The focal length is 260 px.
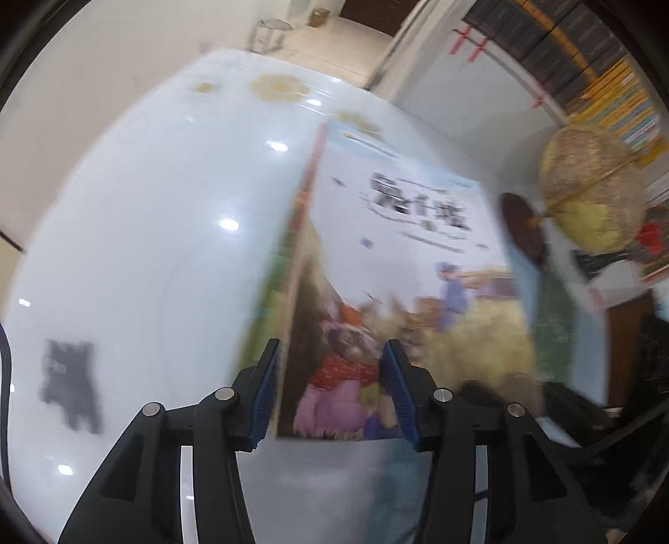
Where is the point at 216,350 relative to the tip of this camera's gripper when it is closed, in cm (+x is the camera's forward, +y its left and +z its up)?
(3.0, 7.9, -1.5)

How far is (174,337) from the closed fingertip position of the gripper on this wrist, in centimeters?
11.3

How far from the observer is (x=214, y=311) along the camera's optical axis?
16.9cm

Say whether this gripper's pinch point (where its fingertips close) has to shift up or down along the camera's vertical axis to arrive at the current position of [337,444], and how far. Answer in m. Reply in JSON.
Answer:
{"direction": "down", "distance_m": 0.086}

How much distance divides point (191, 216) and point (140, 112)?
187mm

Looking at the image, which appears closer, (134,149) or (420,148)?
(134,149)

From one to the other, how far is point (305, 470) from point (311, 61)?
253.7cm

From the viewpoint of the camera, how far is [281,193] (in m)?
0.22

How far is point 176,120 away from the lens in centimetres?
20.7

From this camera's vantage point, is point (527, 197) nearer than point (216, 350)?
No

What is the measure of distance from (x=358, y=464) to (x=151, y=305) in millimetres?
195

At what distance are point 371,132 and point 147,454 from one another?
1.136ft

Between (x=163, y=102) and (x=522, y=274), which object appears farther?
(x=522, y=274)

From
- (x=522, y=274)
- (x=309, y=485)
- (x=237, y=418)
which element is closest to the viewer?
(x=237, y=418)

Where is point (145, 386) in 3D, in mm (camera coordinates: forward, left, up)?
(135, 131, -76)

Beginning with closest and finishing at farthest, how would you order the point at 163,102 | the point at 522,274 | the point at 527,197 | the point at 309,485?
1. the point at 309,485
2. the point at 163,102
3. the point at 522,274
4. the point at 527,197

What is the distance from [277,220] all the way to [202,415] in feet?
0.56

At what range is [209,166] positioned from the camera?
0.667 feet

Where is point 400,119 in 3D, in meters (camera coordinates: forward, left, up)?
(0.319, -0.101, 0.235)

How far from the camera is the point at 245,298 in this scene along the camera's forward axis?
179 millimetres

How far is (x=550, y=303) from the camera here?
0.29 metres

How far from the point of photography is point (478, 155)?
0.35 m

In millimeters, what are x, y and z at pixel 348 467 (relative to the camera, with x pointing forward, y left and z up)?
(155, -12, -141)

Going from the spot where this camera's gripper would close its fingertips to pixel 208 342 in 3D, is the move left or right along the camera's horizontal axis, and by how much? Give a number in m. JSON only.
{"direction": "left", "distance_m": 0.086}

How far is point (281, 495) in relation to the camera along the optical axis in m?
0.13

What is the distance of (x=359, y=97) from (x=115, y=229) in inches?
13.79

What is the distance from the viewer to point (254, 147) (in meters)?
0.22
